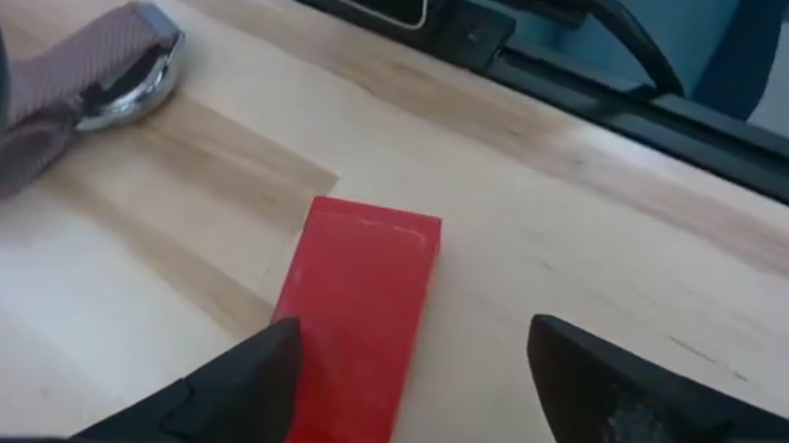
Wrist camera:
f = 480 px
Say the move that gets the fingers lined up with the red block at [361, 330]. Use centimetres.
1.4 cm to the left / 0.2 cm up.
